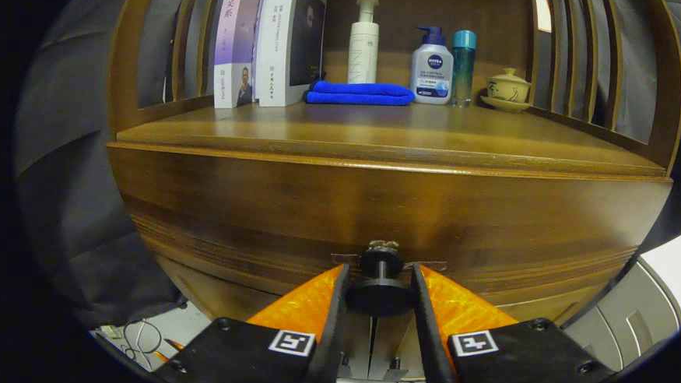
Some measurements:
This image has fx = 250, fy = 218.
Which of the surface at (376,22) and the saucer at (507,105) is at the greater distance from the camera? The surface at (376,22).
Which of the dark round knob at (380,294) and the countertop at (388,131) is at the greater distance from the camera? The countertop.
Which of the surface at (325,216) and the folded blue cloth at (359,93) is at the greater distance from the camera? The folded blue cloth at (359,93).
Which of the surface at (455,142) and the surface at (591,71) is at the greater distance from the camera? The surface at (591,71).
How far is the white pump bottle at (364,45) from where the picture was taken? Around 11.9 in.
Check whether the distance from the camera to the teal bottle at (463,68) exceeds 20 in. No.
